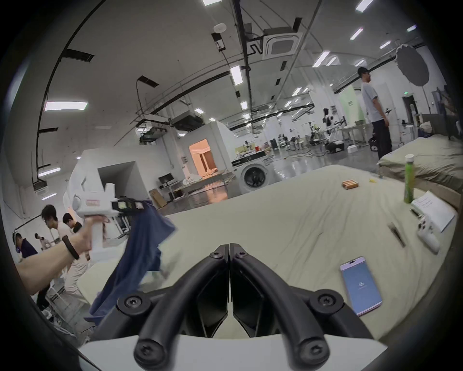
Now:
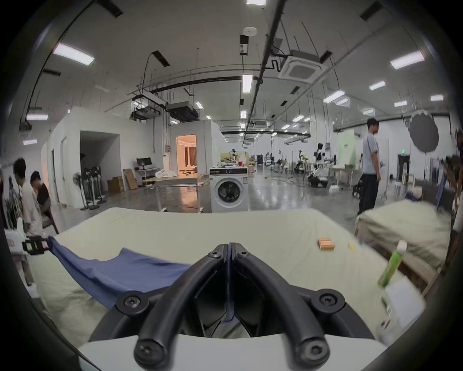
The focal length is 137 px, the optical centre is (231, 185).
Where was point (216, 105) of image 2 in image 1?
[216, 105]
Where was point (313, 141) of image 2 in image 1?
[318, 109]
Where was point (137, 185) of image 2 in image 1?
[166, 201]
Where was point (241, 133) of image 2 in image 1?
[248, 124]
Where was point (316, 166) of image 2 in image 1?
[329, 132]
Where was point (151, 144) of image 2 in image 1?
[167, 161]
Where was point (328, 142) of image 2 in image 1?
[332, 105]
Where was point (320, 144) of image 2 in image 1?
[325, 109]
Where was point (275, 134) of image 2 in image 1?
[280, 114]
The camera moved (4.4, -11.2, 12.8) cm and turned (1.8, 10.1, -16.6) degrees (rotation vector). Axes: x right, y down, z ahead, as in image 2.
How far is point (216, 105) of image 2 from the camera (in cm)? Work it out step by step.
Same point in image 1: (216, 105)
Lens distortion: too large to triangulate
Estimated depth ≈ 825.4 cm
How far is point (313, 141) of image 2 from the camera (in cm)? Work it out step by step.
Same point in image 1: (318, 109)
Lens distortion: too large to triangulate
Estimated depth ≈ 609.8 cm
